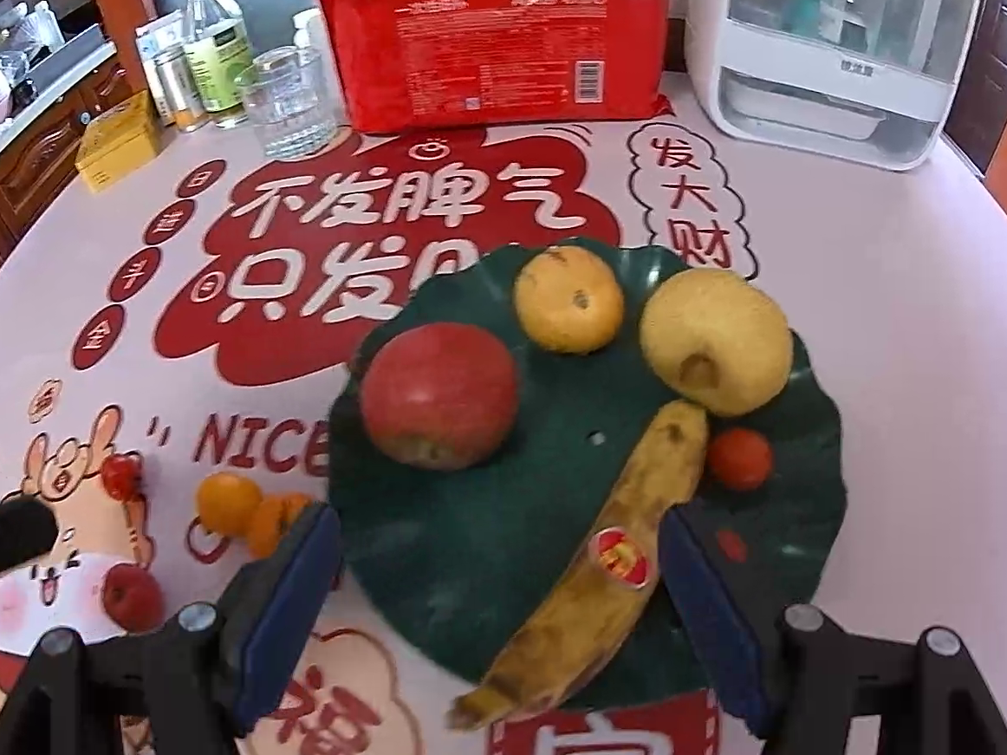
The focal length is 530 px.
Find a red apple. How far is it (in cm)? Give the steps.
Pixel: (441, 391)
Opposite edges: (359, 391), (518, 401)
Apparent size = √((518 - 359)² + (401 - 391)²) = 159 px
Real size ≈ 6.6 cm
Depth = focal length × real size / apparent size = 530 × 6.6 / 159 = 22.0 cm
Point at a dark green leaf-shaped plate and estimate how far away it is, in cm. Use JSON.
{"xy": [480, 553], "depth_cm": 21.5}
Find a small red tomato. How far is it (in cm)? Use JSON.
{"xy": [740, 458], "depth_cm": 20.9}
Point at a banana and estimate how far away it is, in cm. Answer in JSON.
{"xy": [610, 553], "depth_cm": 17.9}
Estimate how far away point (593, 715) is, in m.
0.177
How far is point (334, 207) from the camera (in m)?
0.381
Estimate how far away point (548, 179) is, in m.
0.380
